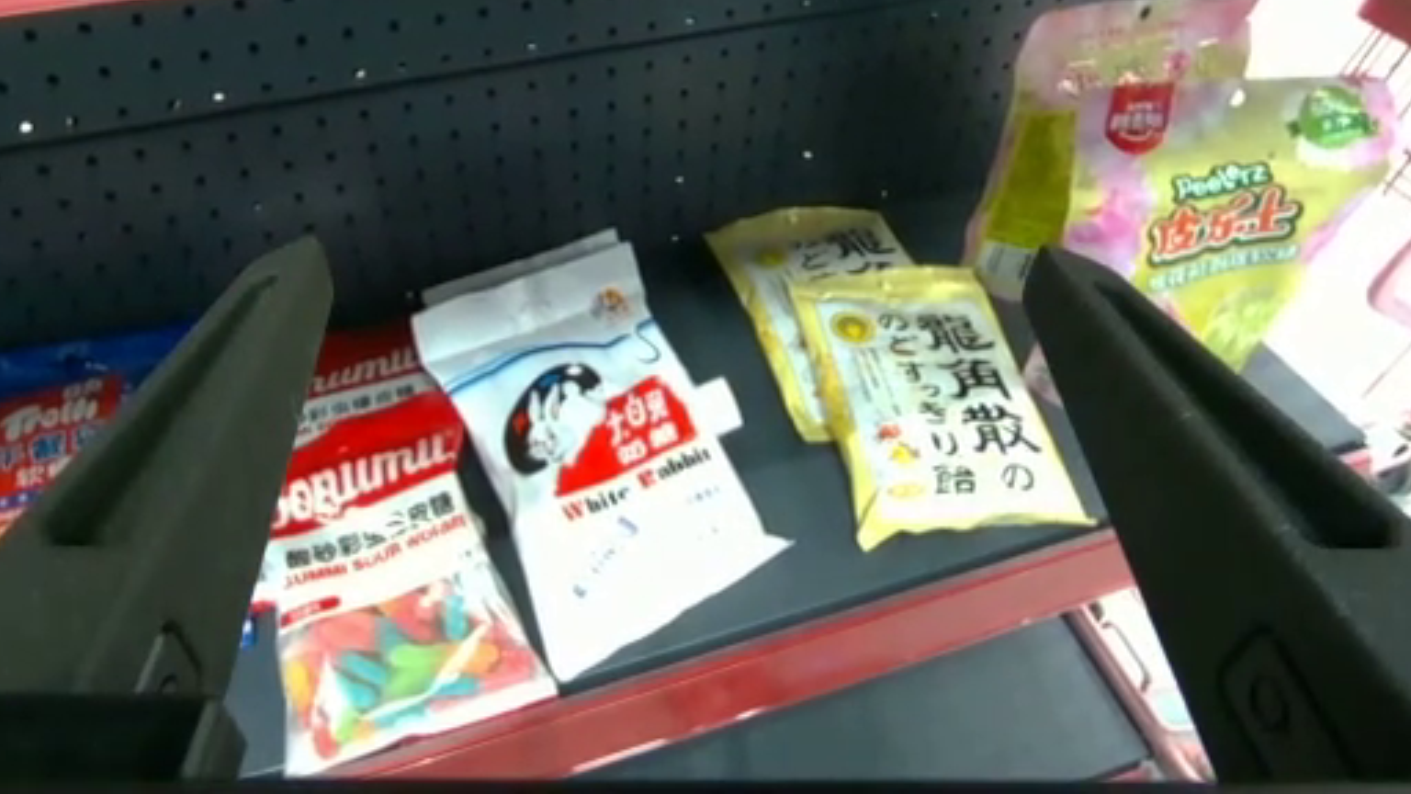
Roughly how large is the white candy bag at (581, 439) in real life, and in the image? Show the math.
Physical size ≈ 20.9 cm
Edge pixels: (501, 287), (674, 616)
Apparent size = √((674 − 501)² + (616 − 287)²) = 372 px
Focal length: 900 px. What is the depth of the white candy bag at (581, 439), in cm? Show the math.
Distance = focal length × physical size ÷ apparent size = 900 × 20.9 ÷ 372 = 50.6 cm
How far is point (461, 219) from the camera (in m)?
0.59
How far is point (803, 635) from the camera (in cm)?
47.1
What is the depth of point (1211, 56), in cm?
54.0
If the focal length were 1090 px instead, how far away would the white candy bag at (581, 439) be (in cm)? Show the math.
Distance = focal length × physical size ÷ apparent size = 1090 × 20.9 ÷ 372 = 61.2 cm
